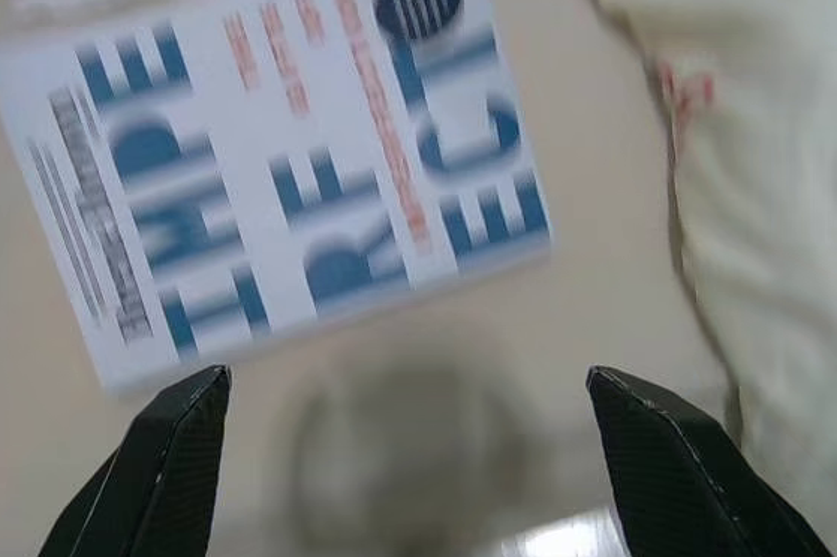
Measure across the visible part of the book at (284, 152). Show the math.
Real size ~ 20.5 cm
Edge pixels: (42, 222), (514, 87)
Apparent size = sqrt((514 - 42)**2 + (222 - 87)**2) = 491 px
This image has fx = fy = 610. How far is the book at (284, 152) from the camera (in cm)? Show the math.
Depth = focal length * real size / apparent size = 610 * 20.5 / 491 = 25.5 cm
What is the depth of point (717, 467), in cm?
7.8
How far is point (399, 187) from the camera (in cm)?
25.8
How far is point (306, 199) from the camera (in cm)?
25.8
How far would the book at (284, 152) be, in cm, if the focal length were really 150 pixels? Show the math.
Depth = focal length * real size / apparent size = 150 * 20.5 / 491 = 6.3 cm
